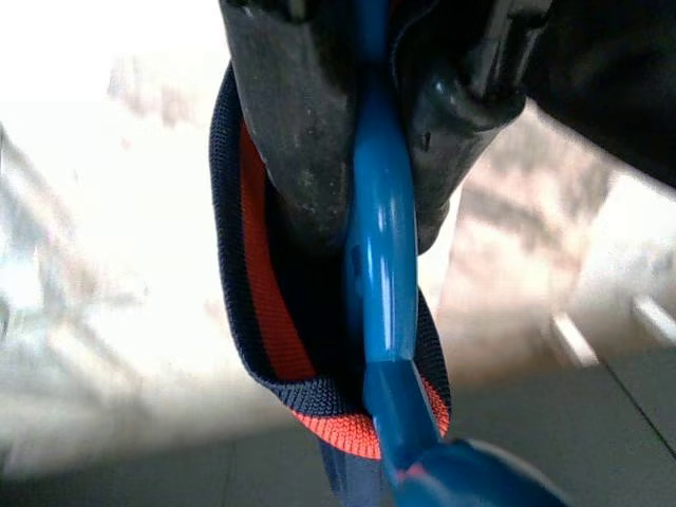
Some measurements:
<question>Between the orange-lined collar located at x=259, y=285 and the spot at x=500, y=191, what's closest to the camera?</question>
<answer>the orange-lined collar located at x=259, y=285</answer>
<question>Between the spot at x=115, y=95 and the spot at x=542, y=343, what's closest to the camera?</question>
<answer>the spot at x=115, y=95</answer>
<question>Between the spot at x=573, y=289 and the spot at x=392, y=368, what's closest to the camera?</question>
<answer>the spot at x=392, y=368</answer>
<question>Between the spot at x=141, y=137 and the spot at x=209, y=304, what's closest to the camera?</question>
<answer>the spot at x=141, y=137</answer>
